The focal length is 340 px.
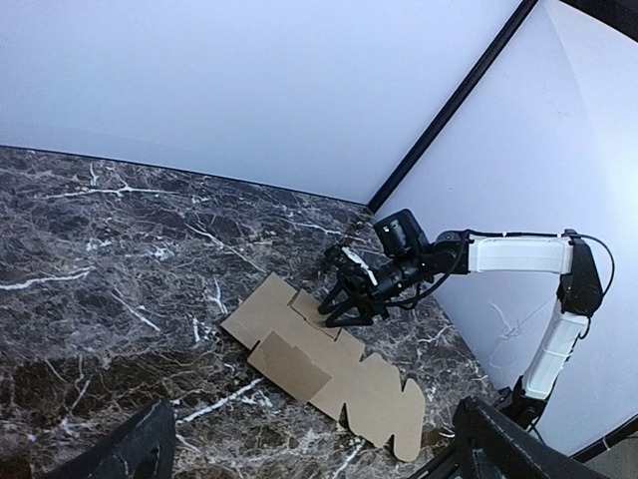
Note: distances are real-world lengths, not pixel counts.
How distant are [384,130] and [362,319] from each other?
1.955 feet

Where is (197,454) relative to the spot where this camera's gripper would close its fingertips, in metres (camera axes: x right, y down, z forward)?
(-0.130, 0.187, 0.229)

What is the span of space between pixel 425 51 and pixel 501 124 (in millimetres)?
306

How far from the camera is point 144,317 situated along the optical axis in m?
0.413

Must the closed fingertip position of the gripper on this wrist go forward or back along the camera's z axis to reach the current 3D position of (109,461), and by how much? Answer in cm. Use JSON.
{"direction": "back", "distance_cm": 3.6}

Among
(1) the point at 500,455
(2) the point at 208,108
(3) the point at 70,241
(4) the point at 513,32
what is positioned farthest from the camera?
(4) the point at 513,32

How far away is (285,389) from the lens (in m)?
0.446

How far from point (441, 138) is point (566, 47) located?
504 mm

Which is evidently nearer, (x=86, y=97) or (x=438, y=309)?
(x=86, y=97)

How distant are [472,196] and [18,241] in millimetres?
1050

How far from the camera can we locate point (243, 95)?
66.9 cm

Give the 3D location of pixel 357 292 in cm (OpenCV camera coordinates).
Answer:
(7.6, 8.4, 55.0)

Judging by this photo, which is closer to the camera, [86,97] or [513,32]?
[86,97]

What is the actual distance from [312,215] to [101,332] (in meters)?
0.597

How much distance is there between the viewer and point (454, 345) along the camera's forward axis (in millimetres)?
779

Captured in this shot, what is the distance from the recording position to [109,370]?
1.096 feet

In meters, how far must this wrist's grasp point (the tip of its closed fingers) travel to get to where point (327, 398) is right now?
0.425

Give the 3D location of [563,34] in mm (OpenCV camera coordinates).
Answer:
(726, -591, 666)

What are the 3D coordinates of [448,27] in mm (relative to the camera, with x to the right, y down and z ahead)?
(366, -567, 738)

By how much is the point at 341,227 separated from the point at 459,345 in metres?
0.439

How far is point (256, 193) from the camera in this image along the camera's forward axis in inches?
31.45

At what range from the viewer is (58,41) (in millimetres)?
402

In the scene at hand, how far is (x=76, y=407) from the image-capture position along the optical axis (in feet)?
0.917

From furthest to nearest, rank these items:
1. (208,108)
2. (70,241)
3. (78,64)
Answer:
(208,108), (78,64), (70,241)

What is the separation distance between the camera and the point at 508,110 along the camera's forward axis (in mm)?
822

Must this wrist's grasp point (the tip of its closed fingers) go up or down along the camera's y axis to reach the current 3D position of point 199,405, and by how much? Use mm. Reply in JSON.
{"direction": "down", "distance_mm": 146}

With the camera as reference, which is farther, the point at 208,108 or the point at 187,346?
the point at 208,108
